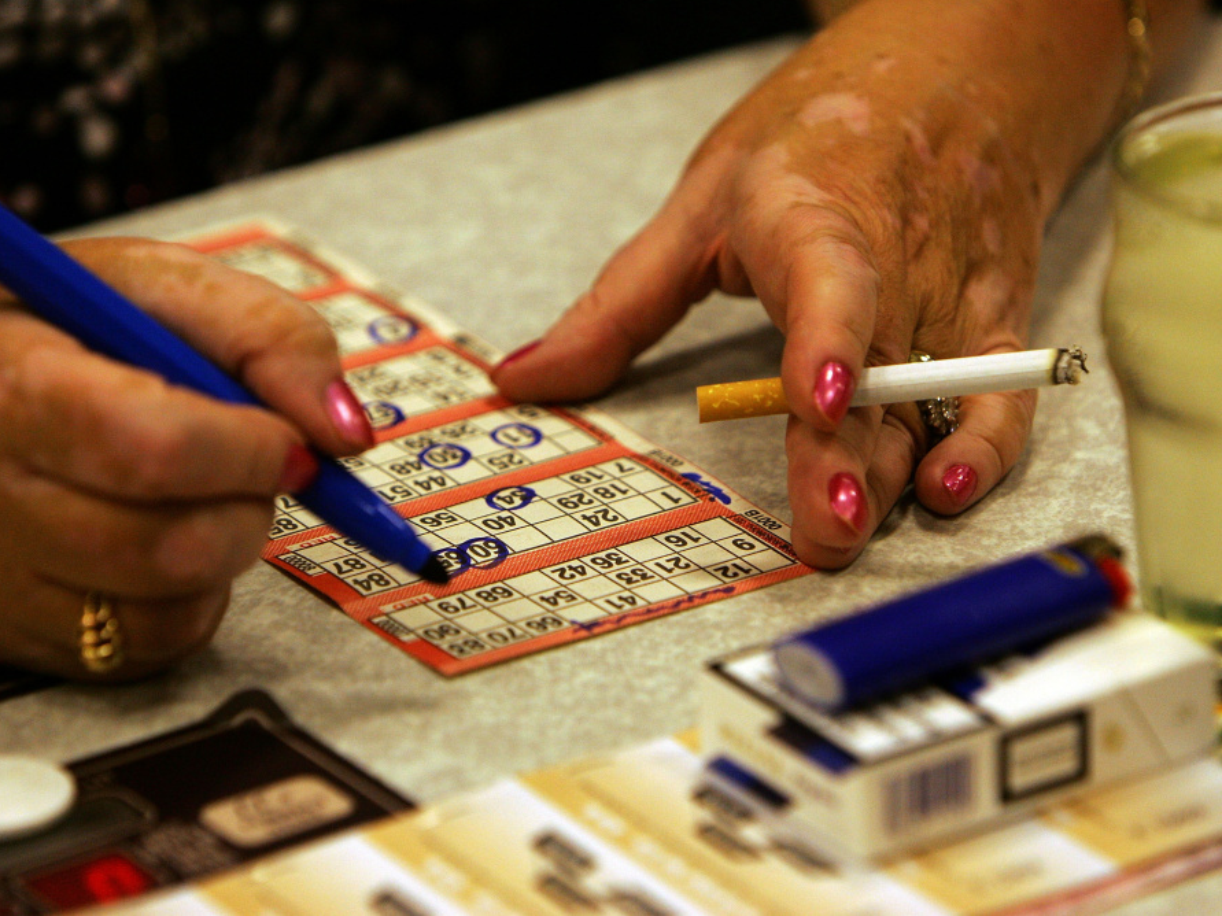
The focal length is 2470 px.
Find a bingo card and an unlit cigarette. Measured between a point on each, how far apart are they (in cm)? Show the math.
Bingo card: pixel (497, 492), depth ≈ 53.9 cm
Unlit cigarette: pixel (909, 381), depth ≈ 51.2 cm
Gap across the image ≈ 9.0 cm
Depth gap = 53.9 − 51.2 = 2.7 cm
Distance = √(gap across the image² + depth gap²) = √(9.0² + 2.7²) = 9.4 cm
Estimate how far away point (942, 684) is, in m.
0.415
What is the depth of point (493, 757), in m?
0.447
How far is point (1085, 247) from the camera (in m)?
0.660
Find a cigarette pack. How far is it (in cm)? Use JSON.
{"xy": [963, 735], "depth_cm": 40.2}
